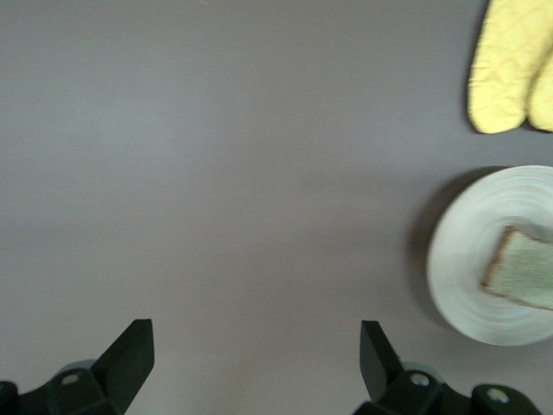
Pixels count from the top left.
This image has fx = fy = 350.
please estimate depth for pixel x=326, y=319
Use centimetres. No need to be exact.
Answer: 60 centimetres
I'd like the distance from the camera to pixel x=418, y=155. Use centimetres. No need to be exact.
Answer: 56 centimetres
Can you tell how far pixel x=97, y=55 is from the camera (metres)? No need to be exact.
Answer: 0.52 metres
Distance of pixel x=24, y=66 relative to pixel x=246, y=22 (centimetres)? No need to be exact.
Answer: 33 centimetres
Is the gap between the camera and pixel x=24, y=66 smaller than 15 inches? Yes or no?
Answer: no
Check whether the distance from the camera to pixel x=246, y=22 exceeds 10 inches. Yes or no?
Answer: yes
